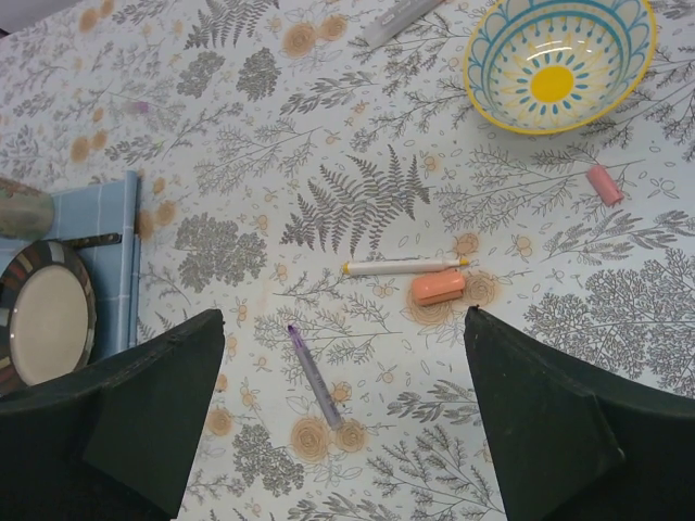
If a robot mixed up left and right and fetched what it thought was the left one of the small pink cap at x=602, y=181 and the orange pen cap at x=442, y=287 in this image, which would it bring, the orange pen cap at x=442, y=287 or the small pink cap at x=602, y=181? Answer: the small pink cap
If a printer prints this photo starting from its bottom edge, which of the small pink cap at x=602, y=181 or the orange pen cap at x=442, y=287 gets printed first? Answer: the orange pen cap
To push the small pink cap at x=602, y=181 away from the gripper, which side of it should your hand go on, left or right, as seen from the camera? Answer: left
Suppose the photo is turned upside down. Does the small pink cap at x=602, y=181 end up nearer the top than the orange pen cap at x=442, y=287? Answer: no
